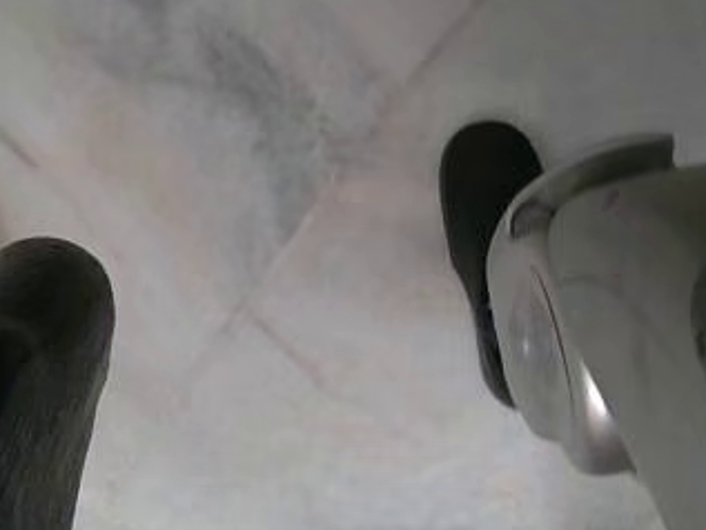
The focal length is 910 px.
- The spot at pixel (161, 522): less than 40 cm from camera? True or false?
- False
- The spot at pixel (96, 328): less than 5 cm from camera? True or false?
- False
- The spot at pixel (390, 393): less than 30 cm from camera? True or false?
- False
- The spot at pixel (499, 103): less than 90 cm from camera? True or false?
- True
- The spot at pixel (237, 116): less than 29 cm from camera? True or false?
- False
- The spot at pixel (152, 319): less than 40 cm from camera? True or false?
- False
